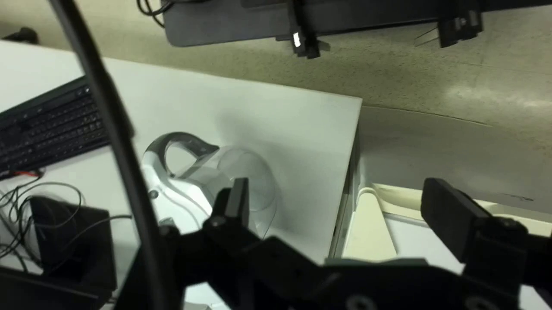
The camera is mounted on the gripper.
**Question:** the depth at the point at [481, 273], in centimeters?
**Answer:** 8.3 cm

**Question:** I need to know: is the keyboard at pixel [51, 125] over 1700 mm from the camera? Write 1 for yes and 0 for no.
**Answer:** 0

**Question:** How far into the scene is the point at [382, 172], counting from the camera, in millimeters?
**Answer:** 528 mm

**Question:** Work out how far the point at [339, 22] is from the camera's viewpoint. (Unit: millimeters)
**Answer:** 457 mm

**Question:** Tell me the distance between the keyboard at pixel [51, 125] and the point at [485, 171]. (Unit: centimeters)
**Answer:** 96.7 cm

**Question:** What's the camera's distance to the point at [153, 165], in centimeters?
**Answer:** 41.2 cm

